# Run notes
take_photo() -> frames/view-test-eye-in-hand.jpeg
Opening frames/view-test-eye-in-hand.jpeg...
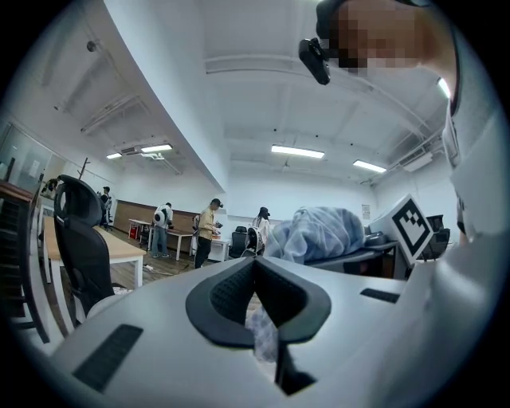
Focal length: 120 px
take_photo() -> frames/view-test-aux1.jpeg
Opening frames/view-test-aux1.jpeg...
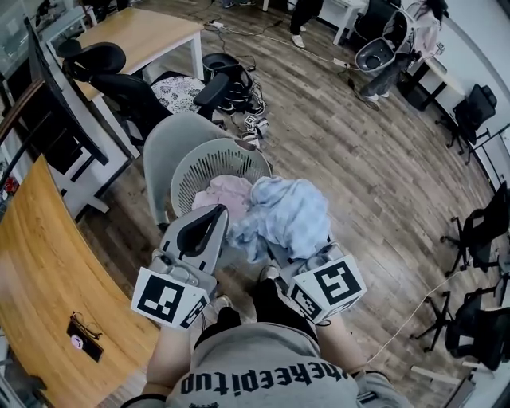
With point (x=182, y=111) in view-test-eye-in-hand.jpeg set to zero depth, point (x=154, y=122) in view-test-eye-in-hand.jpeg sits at 103 cm.
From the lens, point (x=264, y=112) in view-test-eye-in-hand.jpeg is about 213 cm away.
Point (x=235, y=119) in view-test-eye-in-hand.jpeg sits 233 cm from the camera.
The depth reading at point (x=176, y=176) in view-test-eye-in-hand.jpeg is 363 cm.
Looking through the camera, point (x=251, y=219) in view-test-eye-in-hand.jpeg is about 338 cm away.
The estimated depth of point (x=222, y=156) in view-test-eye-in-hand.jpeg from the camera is 271 cm.
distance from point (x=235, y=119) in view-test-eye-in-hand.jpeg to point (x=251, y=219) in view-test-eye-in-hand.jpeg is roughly 259 cm
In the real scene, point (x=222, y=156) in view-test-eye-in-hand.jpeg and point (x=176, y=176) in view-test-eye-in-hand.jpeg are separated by 208 cm, point to point.
